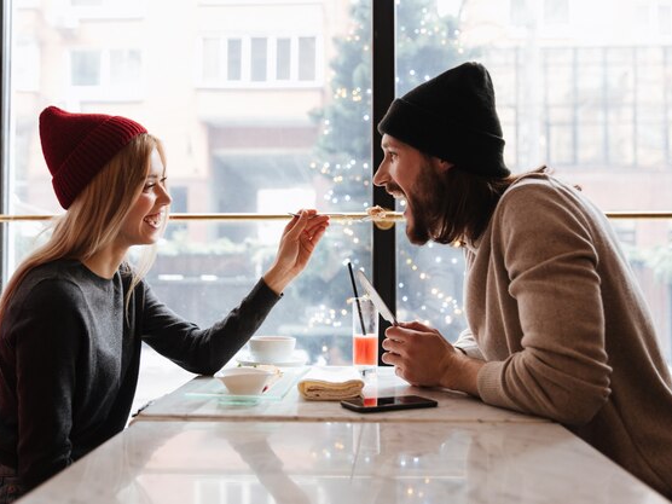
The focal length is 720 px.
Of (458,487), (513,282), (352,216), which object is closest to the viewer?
(458,487)

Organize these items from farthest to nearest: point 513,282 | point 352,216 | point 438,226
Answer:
point 352,216 → point 438,226 → point 513,282

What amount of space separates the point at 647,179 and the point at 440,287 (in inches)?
33.5

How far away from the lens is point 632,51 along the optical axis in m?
2.66

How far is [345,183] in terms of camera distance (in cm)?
275

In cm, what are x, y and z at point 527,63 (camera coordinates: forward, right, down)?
(270, 72, -71)

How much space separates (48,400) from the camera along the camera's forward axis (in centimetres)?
124

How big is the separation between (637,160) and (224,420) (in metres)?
2.09

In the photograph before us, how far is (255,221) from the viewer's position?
2.69 metres

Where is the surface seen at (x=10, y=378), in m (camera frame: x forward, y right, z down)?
(1.32, -0.60, 0.23)

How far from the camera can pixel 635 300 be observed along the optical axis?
1.24 metres

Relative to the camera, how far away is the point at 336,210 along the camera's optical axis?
2756 millimetres

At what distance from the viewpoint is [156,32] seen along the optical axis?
2832 millimetres

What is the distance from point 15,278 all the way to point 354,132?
1.60 meters

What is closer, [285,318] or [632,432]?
[632,432]

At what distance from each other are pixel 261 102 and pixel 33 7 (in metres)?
1.00

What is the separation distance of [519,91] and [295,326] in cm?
123

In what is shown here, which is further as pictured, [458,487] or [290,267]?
[290,267]

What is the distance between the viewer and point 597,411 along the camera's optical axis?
1178 millimetres

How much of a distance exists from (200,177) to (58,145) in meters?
1.24

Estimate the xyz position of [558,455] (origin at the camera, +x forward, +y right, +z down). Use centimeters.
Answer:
(92, 28, 26)

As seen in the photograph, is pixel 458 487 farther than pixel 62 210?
No

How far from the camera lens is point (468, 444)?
38.2 inches
